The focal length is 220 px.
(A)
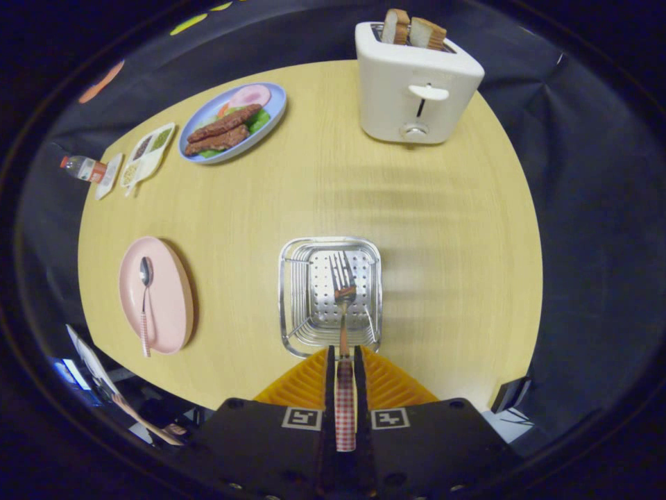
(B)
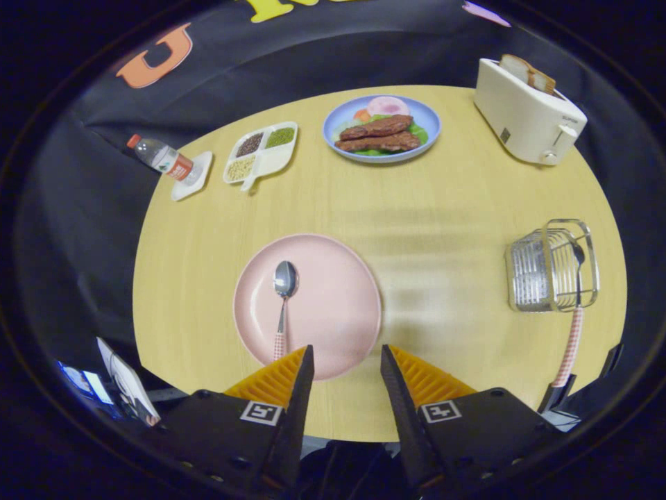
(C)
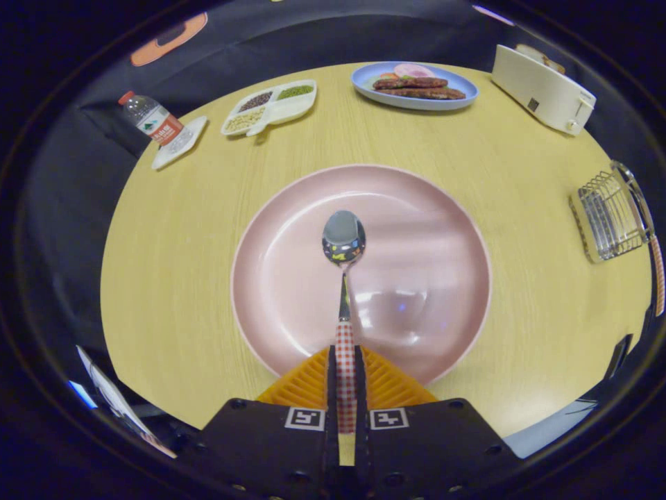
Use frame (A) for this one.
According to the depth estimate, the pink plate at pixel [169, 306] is twenty-eight centimetres from the camera.
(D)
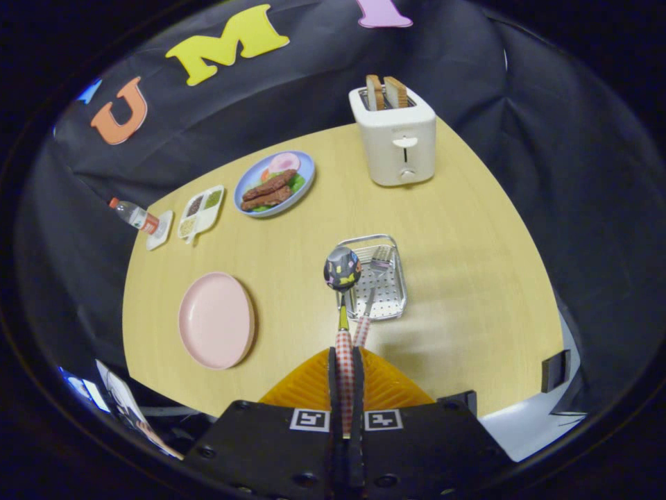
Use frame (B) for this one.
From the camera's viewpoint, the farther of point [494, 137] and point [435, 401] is point [494, 137].
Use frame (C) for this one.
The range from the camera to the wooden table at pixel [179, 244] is twenty-four centimetres.
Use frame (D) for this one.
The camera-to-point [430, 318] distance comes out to twenty-eight centimetres.
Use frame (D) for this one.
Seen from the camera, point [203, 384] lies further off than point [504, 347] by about ten centimetres.
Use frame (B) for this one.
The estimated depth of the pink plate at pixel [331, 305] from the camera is twenty-seven centimetres.
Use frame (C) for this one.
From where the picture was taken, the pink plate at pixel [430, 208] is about seventeen centimetres away.
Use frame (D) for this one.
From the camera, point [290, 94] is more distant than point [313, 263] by fourteen centimetres.
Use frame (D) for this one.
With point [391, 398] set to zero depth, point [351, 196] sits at thirty-four centimetres.
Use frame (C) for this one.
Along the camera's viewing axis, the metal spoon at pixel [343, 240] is eighteen centimetres out.
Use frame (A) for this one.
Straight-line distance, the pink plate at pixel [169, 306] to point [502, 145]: sixty-two centimetres.
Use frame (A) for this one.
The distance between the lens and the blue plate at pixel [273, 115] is twenty-eight centimetres.
